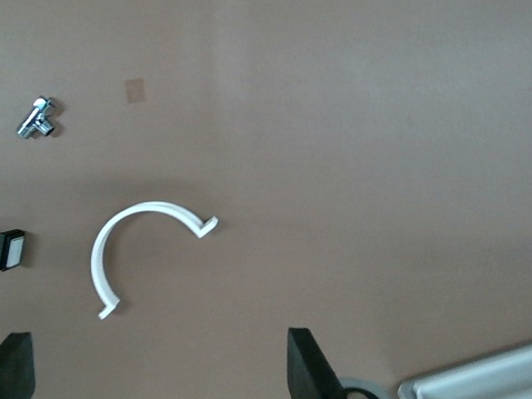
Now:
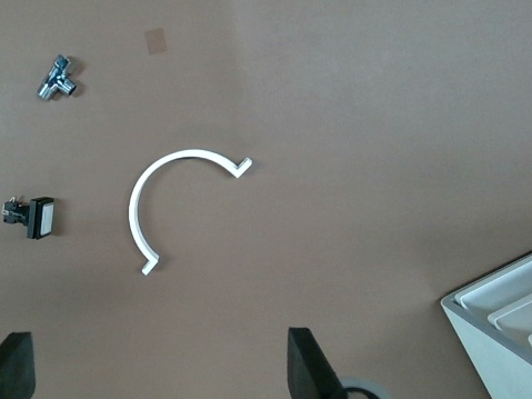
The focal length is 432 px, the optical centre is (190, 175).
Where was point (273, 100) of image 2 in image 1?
[246, 162]
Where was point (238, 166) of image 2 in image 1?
[204, 224]
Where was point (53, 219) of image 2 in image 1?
[22, 252]
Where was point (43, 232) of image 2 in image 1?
[10, 265]
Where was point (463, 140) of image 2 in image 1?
[442, 225]
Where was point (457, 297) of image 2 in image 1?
[415, 386]
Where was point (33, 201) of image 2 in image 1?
[3, 235]
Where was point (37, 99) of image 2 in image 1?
[16, 136]
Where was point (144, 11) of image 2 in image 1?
[127, 61]
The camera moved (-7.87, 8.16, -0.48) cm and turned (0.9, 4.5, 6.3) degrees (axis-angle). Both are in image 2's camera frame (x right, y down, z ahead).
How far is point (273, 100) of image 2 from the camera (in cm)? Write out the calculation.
In image 1: (246, 162)
Lens distortion: small
With the camera's turn undone = (246, 162) rotated by (-0.9, -4.5, -6.3) degrees = (210, 165)
Parallax in y = 165 - 100 = 65 px
Pixels from centre = 165 - 175 = -10 px
Depth = (focal length * move down - pixels from centre * move ahead) / parallax = (432 * 8.16 - (-10) * (-0.48)) / 65 = (3525.12 - 4.8) / 65 = 3520.32 / 65 = 54.2 cm
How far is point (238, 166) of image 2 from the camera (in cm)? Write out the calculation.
In image 1: (204, 224)
Lens distortion: small
With the camera's turn undone = (204, 224) rotated by (-0.9, -4.5, -6.3) degrees = (176, 231)
Parallax in y = 231 - 166 = 65 px
Pixels from centre = 231 - 175 = 56 px
Depth = (focal length * move down - pixels from centre * move ahead) / parallax = (432 * 8.16 - 56 * (-0.48)) / 65 = (3525.12 - (-26.88)) / 65 = 3552 / 65 = 54.6 cm
